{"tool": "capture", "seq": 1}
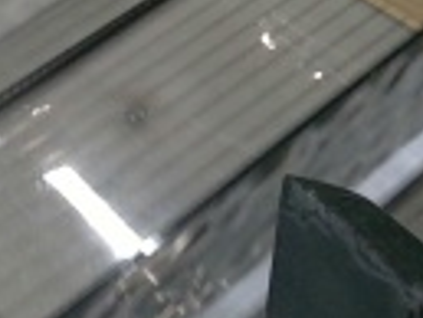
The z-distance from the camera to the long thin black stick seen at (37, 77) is 297 mm.
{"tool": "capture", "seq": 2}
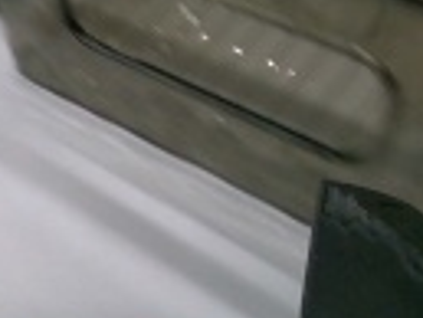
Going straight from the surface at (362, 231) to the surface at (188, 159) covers 112 mm.
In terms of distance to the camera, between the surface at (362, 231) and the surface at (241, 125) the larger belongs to the surface at (241, 125).
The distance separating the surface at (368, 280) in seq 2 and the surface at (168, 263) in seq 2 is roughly 96 mm.
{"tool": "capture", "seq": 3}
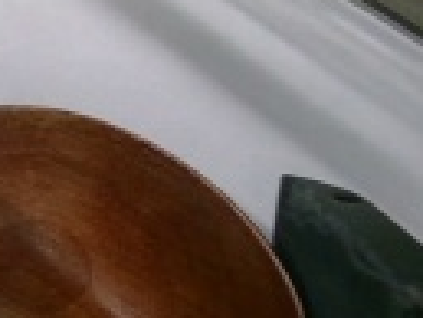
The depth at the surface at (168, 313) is 87 mm.
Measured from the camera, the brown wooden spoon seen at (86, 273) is 95 mm away.
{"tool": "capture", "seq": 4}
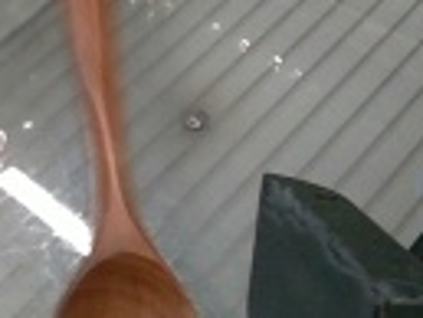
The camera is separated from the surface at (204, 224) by 215 mm.
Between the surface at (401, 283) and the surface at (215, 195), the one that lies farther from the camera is the surface at (215, 195).
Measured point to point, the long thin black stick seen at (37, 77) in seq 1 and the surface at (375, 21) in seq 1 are 143 mm apart.
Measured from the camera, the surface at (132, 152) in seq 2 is 202 mm away.
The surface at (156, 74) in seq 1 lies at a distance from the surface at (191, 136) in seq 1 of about 35 mm.
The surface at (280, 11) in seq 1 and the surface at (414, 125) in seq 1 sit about 83 mm from each other.
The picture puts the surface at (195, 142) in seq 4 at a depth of 231 mm.
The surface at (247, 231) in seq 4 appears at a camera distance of 215 mm.
